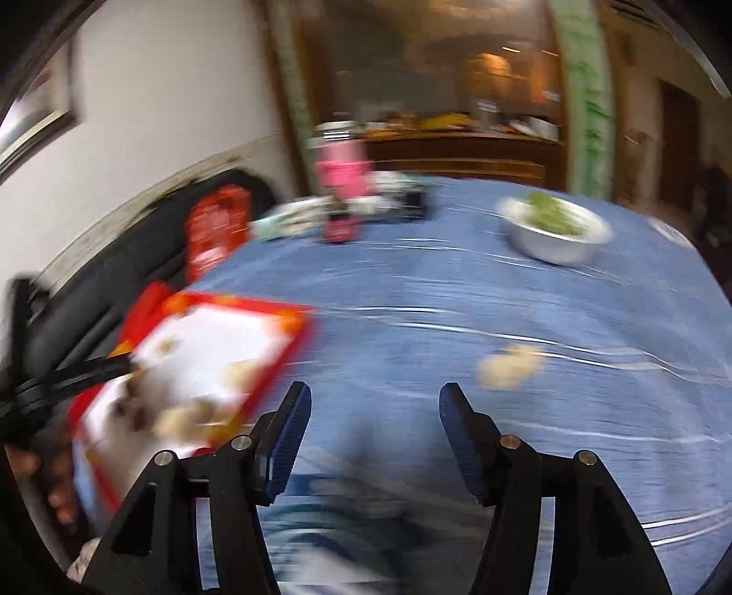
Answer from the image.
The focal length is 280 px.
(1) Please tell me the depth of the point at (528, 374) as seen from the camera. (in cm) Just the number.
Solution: 19.3
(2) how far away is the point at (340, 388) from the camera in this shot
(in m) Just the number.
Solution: 0.216
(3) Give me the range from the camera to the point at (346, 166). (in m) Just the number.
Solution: 0.473
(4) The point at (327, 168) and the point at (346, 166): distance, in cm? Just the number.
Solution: 3.7
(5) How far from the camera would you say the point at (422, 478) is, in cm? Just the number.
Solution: 15.3
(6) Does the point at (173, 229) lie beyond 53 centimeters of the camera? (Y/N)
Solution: Y
